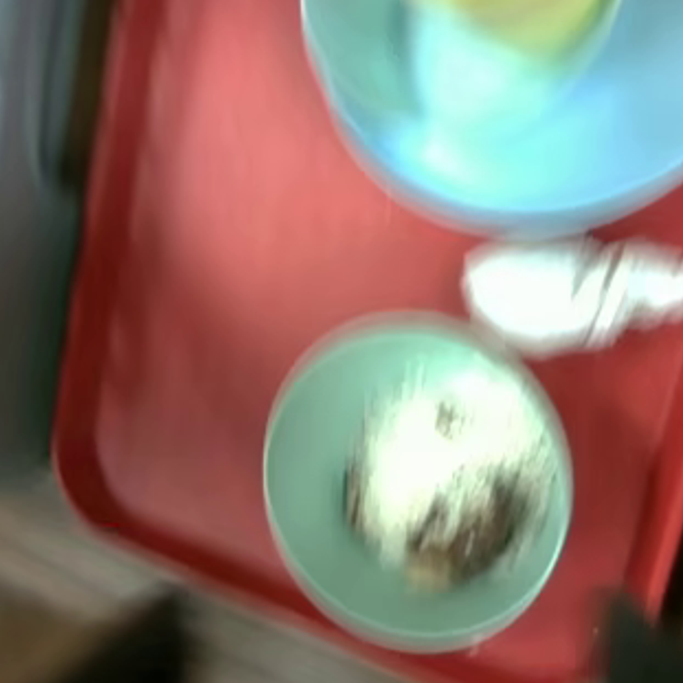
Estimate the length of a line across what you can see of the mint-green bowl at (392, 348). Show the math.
Actual size ≈ 11.9 cm
Edge pixels: (266, 483), (569, 483)
Size in the image = 569 - 266 = 303 px
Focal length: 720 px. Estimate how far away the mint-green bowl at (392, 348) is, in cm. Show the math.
Depth = focal length × actual size / size in the image = 720 × 11.9 / 303 = 28.3 cm
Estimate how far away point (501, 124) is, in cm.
28.7
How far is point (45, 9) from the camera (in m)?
0.341
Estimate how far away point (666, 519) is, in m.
0.258
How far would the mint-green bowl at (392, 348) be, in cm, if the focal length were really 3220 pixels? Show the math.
Depth = focal length × actual size / size in the image = 3220 × 11.9 / 303 = 126.5 cm
